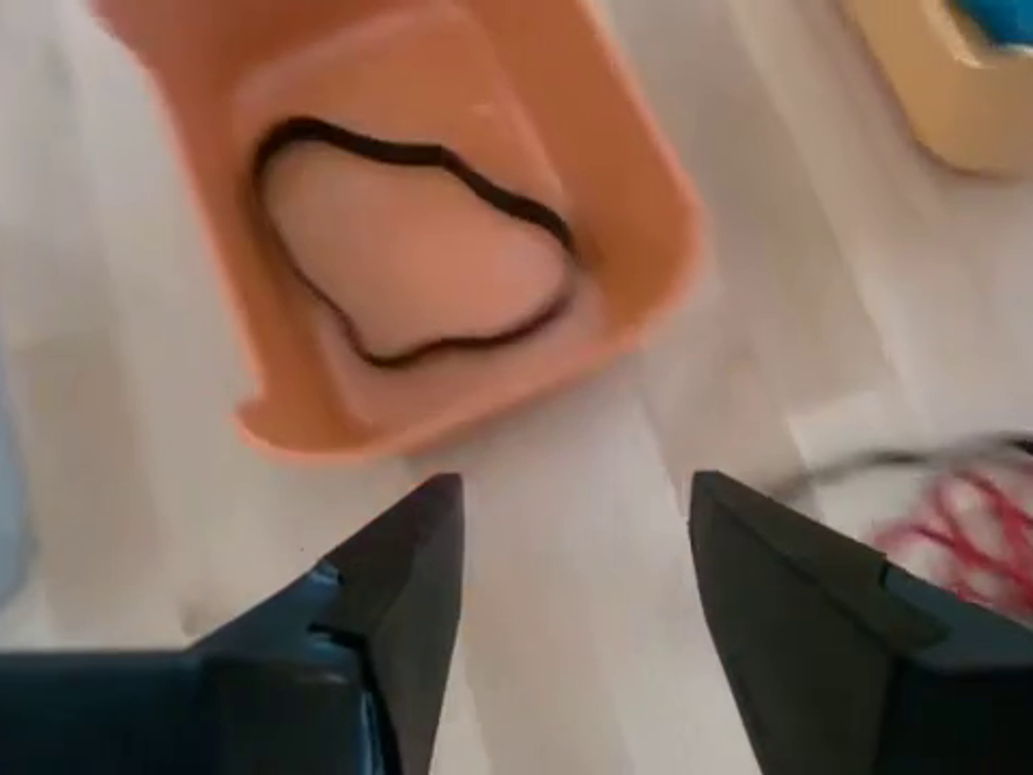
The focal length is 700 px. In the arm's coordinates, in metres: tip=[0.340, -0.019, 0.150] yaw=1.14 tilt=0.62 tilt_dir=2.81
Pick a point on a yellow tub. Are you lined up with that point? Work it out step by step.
Yellow tub: at (1014, 108)
Spot straight below the gripper: (566, 540)
Error right in the picture ≈ 0.149 m
Error up in the picture ≈ 0.136 m
Picture right, in the arm's axes = (cos(yaw), sin(yaw)) = (cos(1.14), sin(1.14)) = (0.418, 0.909)
Picture up, in the arm's axes = (-sin(yaw), cos(yaw)) = (-0.909, 0.418)
Move = error right * picture right + error up * picture up = 0.149 * (0.418, 0.909) + 0.136 * (-0.909, 0.418) = (-0.061, 0.192) m
New position = tip + move = (0.340, -0.019) + (-0.061, 0.192) = (0.279, 0.173) m
Distance to move = sqrt((-0.061)^2 + 0.192^2) = 0.201 m
Lined up (within 0.02 m)? 0.201 >= 0.02, so no
